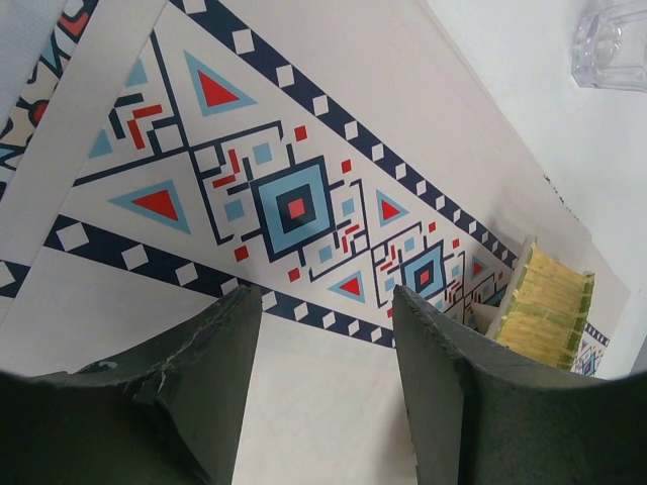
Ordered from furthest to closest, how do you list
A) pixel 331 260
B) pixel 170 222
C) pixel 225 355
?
pixel 331 260, pixel 170 222, pixel 225 355

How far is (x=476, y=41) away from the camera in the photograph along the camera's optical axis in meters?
0.197

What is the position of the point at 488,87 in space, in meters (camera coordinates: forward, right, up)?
(0.213, 0.089, 0.086)

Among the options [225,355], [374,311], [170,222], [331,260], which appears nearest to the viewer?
[225,355]

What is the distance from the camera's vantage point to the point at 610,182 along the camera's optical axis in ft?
1.177

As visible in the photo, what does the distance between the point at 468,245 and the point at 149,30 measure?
0.644ft

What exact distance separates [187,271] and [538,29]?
0.236 m

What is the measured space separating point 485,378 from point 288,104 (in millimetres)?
115

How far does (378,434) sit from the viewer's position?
237mm

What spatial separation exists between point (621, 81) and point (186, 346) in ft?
0.986

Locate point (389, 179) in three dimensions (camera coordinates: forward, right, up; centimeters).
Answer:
(18.6, 3.1, 3.1)

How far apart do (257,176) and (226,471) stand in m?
0.095

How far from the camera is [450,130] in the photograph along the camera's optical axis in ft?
0.663

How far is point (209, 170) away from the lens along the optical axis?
0.133m

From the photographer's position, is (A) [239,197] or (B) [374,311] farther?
(B) [374,311]

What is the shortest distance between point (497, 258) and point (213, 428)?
22.7cm

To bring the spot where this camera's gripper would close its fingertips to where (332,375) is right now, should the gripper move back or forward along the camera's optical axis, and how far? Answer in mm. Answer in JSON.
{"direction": "forward", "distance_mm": 48}

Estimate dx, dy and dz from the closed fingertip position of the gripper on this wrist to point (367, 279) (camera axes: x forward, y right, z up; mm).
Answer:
(45, 21, 2)

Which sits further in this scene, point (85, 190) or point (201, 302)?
point (201, 302)

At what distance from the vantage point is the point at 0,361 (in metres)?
0.112

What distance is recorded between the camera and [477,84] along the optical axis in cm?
20.6

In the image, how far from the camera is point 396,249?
0.202m

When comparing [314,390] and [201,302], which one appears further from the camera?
[314,390]

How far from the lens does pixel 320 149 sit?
0.158 metres

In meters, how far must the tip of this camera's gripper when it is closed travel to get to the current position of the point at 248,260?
0.032

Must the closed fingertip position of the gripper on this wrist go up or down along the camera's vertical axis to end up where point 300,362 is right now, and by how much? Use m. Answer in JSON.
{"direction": "down", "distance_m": 0.035}

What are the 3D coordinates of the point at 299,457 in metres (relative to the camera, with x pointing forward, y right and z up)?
(0.200, -0.012, -0.107)
